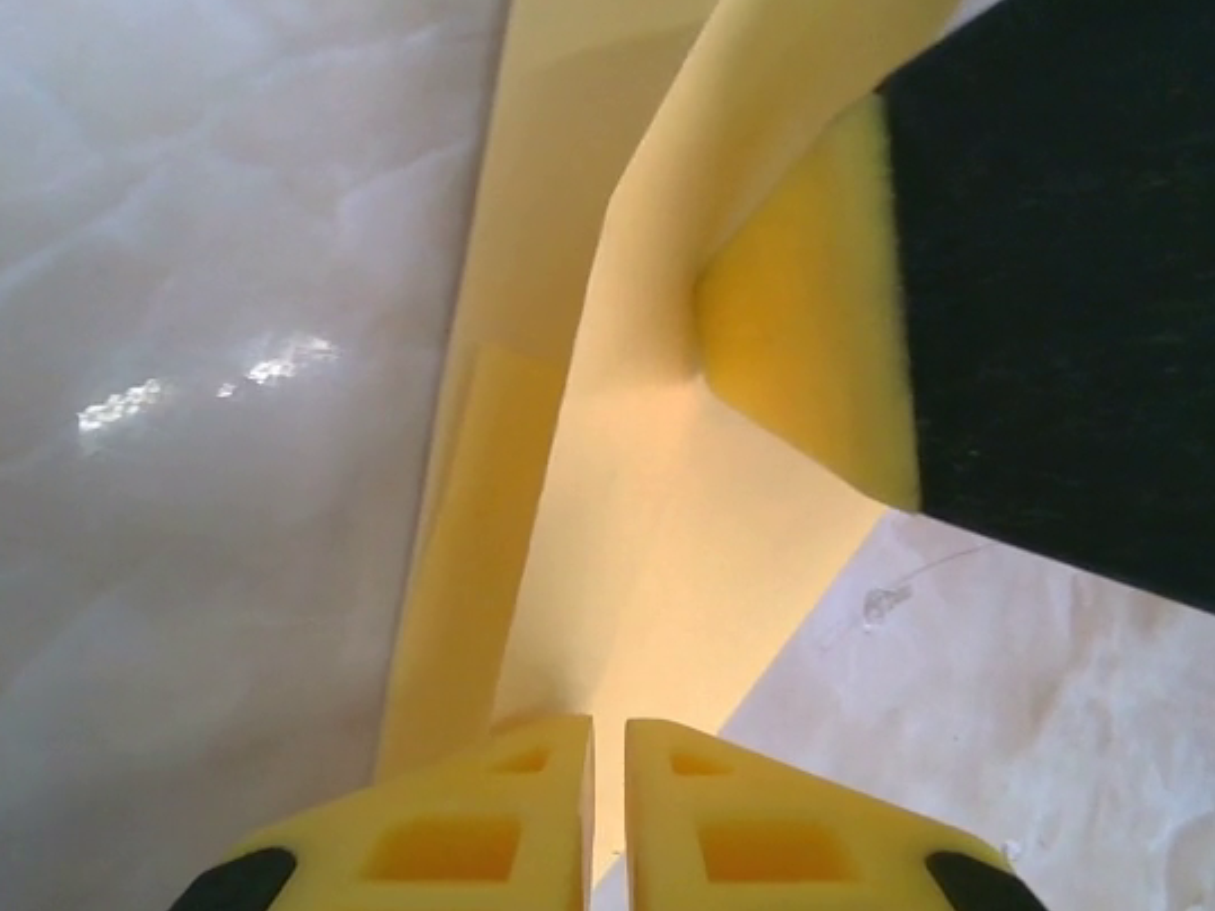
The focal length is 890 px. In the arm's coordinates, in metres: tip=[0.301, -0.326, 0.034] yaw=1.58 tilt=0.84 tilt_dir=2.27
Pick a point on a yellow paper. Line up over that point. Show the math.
Yellow paper: at (688, 540)
Where the gripper would land: (531, 729)
Gap right in the picture: about 0.024 m
Gap up in the picture: about 0.022 m
Picture right, in the arm's axes = (cos(yaw), sin(yaw)) = (cos(1.58), sin(1.58)) = (-0.009, 1.000)
Picture up, in the arm's axes = (-sin(yaw), cos(yaw)) = (-1.000, -0.009)
Move = gap right * picture right + gap up * picture up = 0.024 * (-0.009, 1.000) + 0.022 * (-1.000, -0.009) = (-0.022, 0.024) m
New position = tip + move = (0.301, -0.326) + (-0.022, 0.024) = (0.279, -0.302) m
Length of the move = sqrt((-0.022)^2 + 0.024^2) = 0.033 m
Lined up before moving (within 0.02 m)? 0.033 >= 0.02, so no
